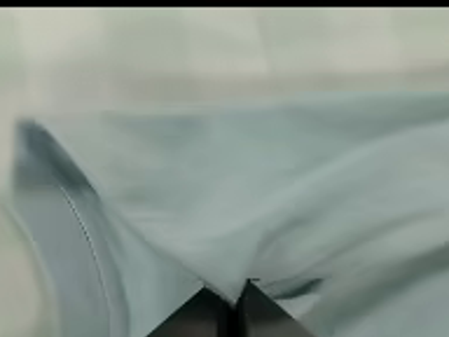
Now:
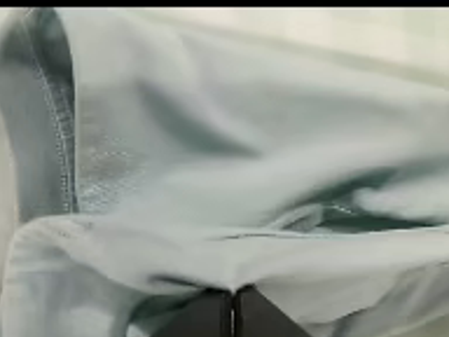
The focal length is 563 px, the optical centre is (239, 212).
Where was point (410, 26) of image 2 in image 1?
out of view
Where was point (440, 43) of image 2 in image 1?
out of view
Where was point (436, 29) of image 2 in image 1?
out of view
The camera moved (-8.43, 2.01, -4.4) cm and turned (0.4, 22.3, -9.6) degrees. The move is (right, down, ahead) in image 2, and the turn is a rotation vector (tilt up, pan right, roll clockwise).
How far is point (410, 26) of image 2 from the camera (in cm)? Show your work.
Match in image 1: out of view, so can't triangulate
Estimated depth ≈ 40.4 cm
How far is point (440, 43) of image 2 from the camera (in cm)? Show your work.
Match in image 1: out of view, so can't triangulate
Estimated depth ≈ 42.6 cm
